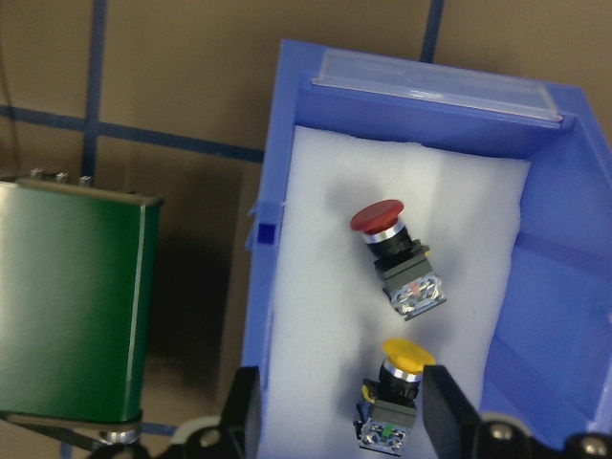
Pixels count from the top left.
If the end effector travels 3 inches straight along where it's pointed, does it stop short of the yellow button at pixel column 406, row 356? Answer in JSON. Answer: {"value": true}
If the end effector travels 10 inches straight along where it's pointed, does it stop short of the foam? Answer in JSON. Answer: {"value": false}
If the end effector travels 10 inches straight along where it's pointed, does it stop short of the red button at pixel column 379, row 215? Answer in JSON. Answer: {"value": false}
